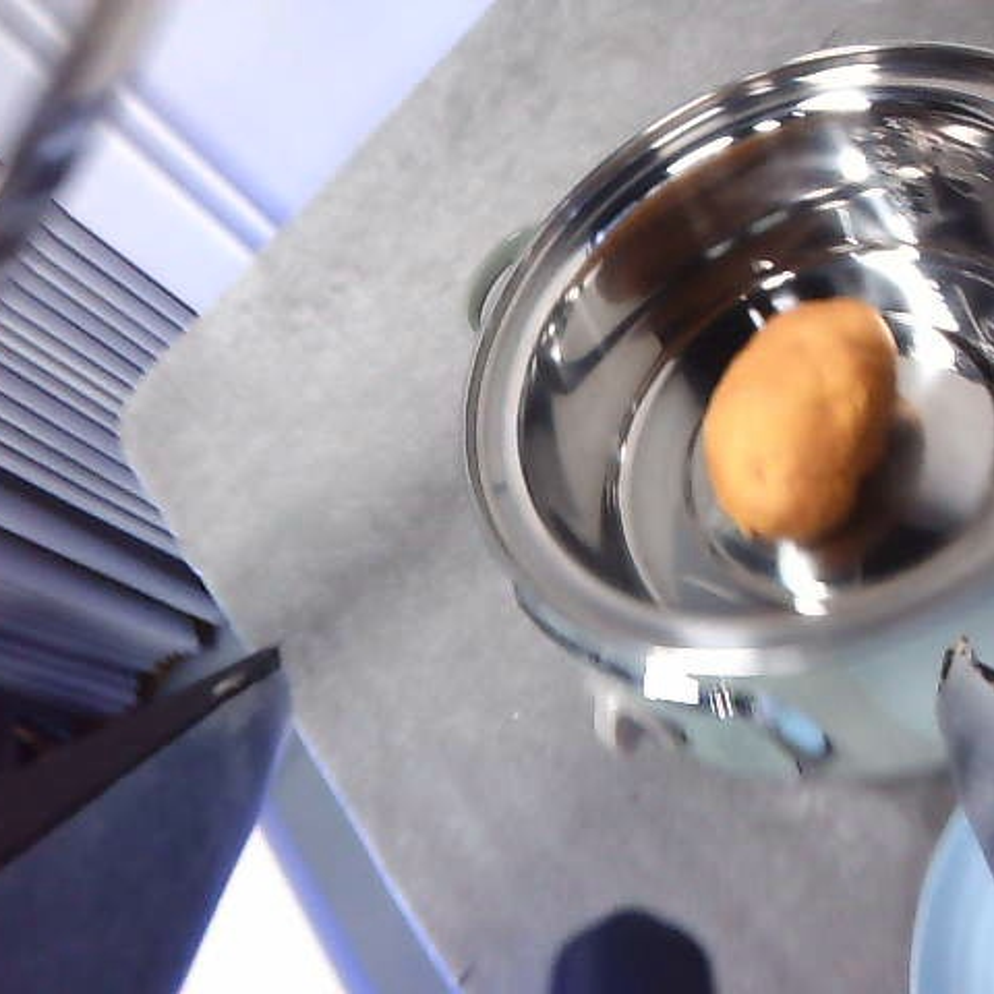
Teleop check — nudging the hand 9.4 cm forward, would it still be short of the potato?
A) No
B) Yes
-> B
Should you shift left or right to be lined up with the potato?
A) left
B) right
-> B
